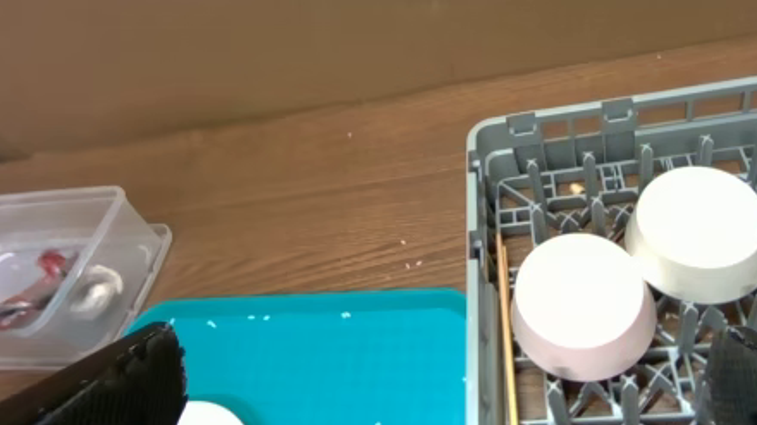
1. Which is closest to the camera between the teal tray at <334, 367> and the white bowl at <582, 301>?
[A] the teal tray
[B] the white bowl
[B] the white bowl
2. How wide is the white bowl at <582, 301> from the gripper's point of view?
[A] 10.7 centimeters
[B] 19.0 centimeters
[A] 10.7 centimeters
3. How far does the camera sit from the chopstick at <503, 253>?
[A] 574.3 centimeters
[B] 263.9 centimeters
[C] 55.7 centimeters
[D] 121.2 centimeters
[C] 55.7 centimeters
